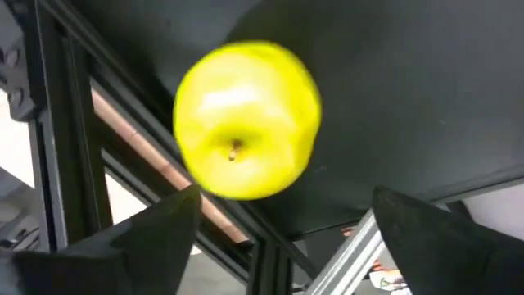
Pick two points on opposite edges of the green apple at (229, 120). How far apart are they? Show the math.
Physical size: about 6.7 cm
Edges: (173, 120), (319, 120)
Size in the image = 319 - 173 = 146 px
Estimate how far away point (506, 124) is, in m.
0.166
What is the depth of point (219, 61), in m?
0.104
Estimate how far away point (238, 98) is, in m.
0.105
